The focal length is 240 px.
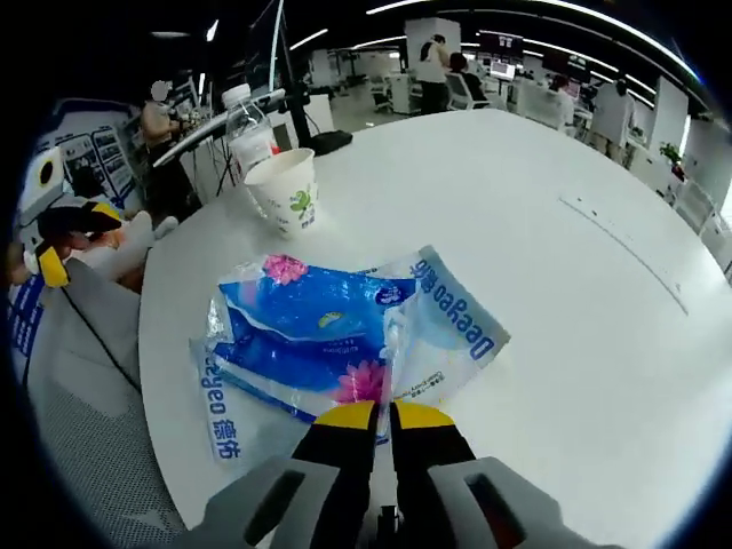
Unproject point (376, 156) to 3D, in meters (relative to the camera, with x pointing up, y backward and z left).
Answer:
(0.223, -0.371, 0.003)

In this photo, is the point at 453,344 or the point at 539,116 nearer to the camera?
the point at 453,344

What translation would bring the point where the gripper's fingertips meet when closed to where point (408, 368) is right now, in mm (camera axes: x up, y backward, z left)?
(4, -16, -7)

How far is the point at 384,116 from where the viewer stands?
3.016m

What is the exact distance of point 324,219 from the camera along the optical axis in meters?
0.265

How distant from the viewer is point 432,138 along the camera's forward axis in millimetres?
417

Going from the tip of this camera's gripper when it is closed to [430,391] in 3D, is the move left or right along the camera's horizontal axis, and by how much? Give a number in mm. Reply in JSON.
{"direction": "right", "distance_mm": 19}

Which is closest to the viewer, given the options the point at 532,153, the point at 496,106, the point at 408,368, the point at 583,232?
the point at 408,368

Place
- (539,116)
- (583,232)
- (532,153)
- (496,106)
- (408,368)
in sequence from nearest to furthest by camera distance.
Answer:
1. (408,368)
2. (583,232)
3. (532,153)
4. (539,116)
5. (496,106)

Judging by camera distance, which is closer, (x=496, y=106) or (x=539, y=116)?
(x=539, y=116)

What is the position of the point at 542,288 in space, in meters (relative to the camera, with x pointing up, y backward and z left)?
(-0.002, -0.179, -0.145)

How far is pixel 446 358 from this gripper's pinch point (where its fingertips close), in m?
0.034

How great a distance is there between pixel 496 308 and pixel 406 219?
5.23 inches

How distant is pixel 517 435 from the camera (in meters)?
0.114

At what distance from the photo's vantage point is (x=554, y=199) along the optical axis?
264 mm

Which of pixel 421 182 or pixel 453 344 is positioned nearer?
pixel 453 344

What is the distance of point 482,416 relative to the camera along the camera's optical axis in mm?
126

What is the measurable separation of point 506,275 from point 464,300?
0.076 meters

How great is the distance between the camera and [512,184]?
0.948 ft

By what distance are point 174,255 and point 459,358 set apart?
40.4cm

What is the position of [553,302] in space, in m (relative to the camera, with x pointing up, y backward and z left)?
(-0.014, -0.169, -0.150)

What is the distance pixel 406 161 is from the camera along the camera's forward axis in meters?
0.345

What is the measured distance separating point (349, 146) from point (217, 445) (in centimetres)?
49.2

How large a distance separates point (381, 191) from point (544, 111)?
257.1cm

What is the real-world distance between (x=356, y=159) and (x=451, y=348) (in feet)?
1.151

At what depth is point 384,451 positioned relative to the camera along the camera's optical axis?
12.0 cm

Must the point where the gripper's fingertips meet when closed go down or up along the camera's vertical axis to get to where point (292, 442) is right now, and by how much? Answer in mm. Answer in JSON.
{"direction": "down", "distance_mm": 39}
